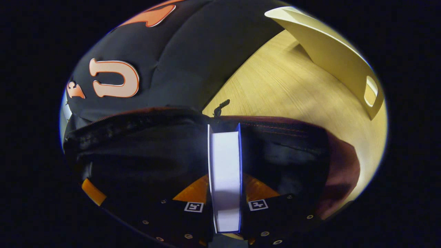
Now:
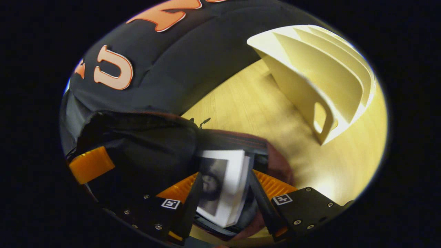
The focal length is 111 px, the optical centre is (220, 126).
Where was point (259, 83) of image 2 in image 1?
[286, 58]
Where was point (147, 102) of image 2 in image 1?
[165, 102]
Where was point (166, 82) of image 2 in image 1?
[180, 74]
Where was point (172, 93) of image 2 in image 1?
[190, 85]
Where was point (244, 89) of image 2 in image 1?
[271, 66]
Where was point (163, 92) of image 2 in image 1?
[180, 86]
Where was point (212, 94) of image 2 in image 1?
[235, 78]
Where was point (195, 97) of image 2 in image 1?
[216, 85]
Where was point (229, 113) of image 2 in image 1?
[263, 95]
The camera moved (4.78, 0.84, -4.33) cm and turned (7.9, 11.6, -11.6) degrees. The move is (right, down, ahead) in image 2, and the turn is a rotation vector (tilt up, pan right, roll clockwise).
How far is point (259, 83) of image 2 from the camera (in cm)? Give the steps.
Same point in image 1: (286, 58)
Lens distortion: too large to triangulate
Depth by eye: about 34.0 cm
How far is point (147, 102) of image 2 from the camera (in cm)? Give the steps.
Same point in image 1: (165, 102)
Lens distortion: too large to triangulate
Depth by eye: about 48.5 cm
